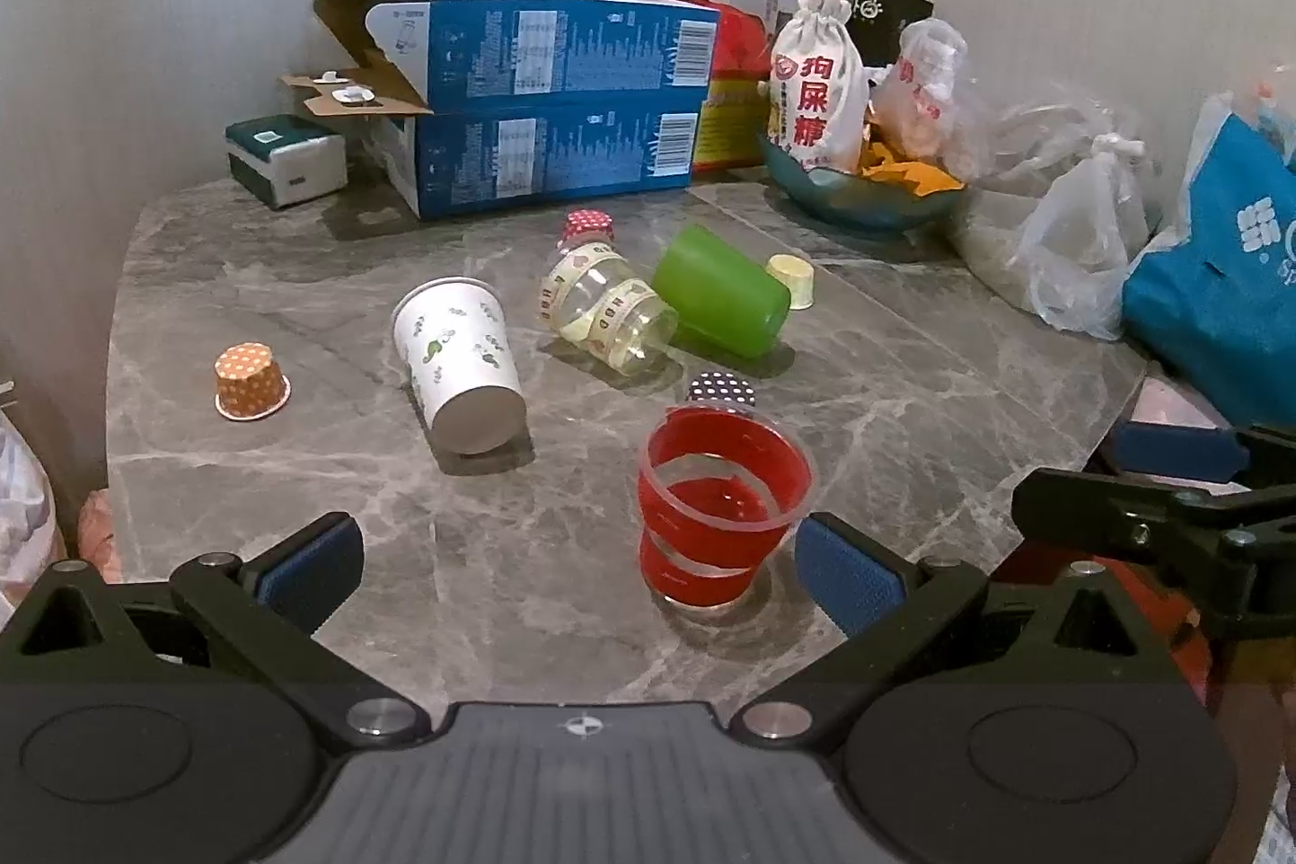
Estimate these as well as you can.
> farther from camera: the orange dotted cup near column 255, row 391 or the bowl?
Probably the bowl.
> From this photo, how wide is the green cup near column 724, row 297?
6.0 centimetres
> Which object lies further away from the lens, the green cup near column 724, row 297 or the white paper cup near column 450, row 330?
It's the green cup.
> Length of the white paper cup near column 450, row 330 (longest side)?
It's about 10.1 centimetres long.
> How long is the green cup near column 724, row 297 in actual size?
Probably 9.3 centimetres.
